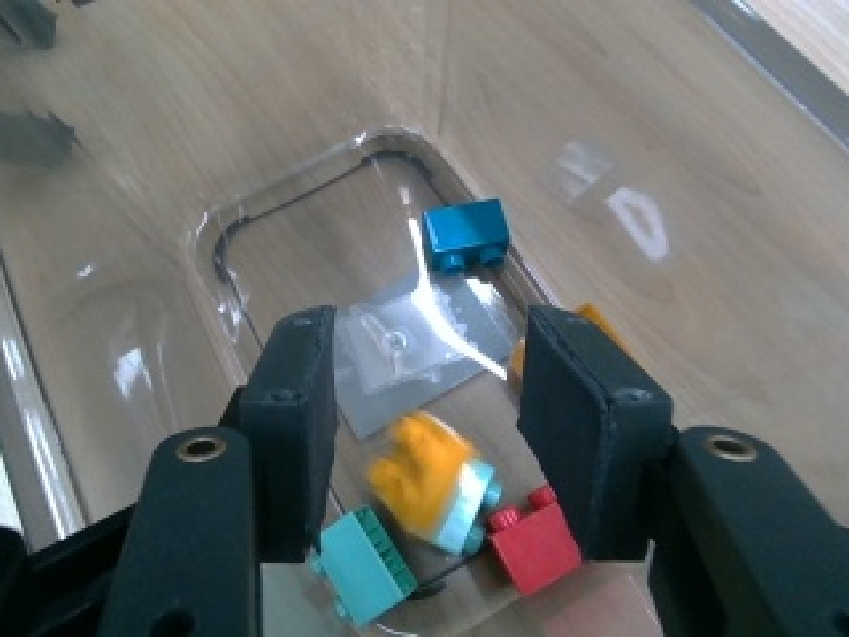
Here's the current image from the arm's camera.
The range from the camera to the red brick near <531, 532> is 172 mm.
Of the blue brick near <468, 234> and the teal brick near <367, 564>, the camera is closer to the teal brick.
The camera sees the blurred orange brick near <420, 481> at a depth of 190 mm.
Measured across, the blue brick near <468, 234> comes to 33 mm.
